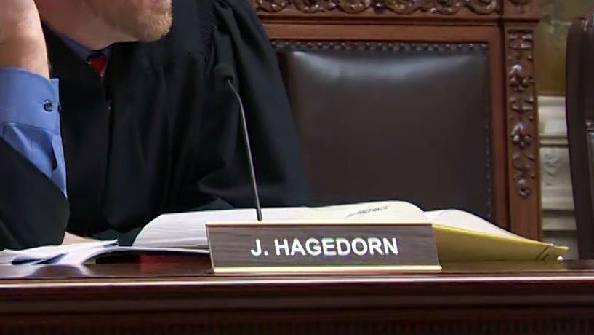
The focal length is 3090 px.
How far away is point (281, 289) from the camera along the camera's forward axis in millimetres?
2624

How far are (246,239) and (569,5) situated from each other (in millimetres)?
7829

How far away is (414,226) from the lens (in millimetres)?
2912

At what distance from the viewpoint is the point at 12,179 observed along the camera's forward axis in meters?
4.35

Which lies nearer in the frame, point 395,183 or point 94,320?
point 94,320

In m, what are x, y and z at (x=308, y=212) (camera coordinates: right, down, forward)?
(0.01, 0.05, 3.42)

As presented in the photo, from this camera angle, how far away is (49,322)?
2.58 m

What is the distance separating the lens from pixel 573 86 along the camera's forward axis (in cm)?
601

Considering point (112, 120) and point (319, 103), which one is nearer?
point (112, 120)

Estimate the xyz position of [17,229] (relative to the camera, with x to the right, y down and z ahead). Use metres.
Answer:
(-0.39, 0.09, 4.33)

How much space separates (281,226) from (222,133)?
2.36m

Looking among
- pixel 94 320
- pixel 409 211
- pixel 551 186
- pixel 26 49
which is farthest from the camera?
pixel 551 186

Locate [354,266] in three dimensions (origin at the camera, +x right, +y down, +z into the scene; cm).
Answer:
(5, 9, 282)

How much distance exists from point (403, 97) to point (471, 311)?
391 centimetres

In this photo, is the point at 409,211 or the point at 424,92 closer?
the point at 409,211

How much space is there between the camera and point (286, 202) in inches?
203

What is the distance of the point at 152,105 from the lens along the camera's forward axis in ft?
16.8

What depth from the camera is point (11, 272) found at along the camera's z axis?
283cm

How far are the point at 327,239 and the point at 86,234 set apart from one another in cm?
216

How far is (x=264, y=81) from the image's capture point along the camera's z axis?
537 centimetres

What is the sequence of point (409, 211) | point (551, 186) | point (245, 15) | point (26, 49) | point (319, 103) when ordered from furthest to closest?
point (551, 186) → point (319, 103) → point (245, 15) → point (26, 49) → point (409, 211)

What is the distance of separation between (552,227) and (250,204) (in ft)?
16.5

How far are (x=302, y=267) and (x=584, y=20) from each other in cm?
324
